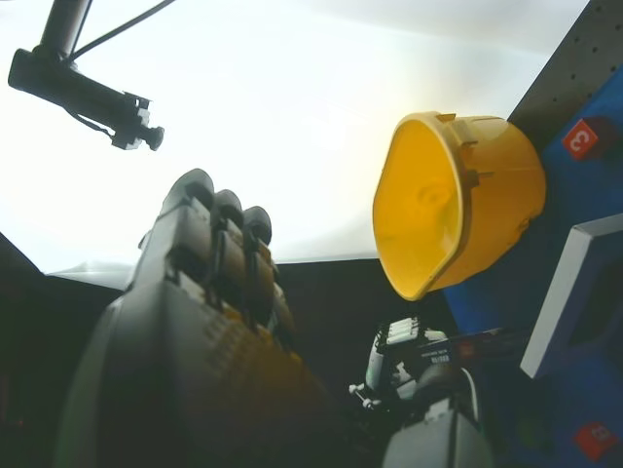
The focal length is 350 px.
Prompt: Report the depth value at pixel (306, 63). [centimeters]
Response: 41.0cm

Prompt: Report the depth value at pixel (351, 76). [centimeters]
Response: 42.9cm

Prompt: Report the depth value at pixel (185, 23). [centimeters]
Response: 35.8cm

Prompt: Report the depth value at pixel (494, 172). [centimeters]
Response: 36.6cm

